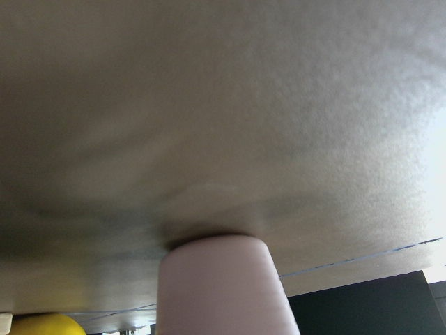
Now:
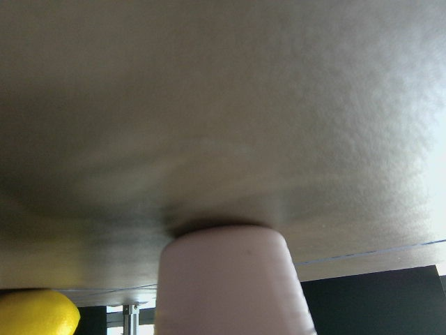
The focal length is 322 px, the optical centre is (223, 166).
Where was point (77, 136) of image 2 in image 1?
[126, 188]
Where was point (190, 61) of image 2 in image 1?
[199, 149]
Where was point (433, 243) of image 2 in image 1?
[402, 249]
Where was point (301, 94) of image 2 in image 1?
[263, 158]
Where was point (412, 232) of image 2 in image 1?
[377, 240]
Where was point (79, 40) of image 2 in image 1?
[142, 145]
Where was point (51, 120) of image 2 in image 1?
[114, 181]
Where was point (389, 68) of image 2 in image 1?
[310, 143]
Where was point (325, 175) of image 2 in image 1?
[289, 200]
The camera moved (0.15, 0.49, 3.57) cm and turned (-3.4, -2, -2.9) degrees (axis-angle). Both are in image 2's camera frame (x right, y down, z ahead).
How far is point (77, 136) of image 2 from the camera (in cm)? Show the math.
Same point in image 1: (126, 188)
Lens distortion: small
With the camera's turn undone = (126, 188) rotated by (3.4, 2, 2.9) degrees = (138, 164)
Shift in x = 138 − 77 = 61 px
Pixels from centre = 138 − 223 = -85 px
Depth = (focal length × move right − pixels from centre × move ahead) / shift = (322 × 0.15 − (-85) × 3.57) / 61 = (48.3 − (-303.45)) / 61 = 351.75 / 61 = 5.8 cm
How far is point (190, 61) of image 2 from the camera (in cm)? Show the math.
Same point in image 1: (199, 149)
Lens distortion: small
With the camera's turn undone = (199, 149) rotated by (3.4, 2, 2.9) degrees = (212, 129)
Shift in y = 129 − 61 = 68 px
Pixels from centre = 129 − 166 = -37 px
Depth = (focal length × move down − pixels from centre × move ahead) / shift = (322 × 0.49 − (-37) × 3.57) / 68 = (157.78 − (-132.09)) / 68 = 289.87 / 68 = 4.3 cm
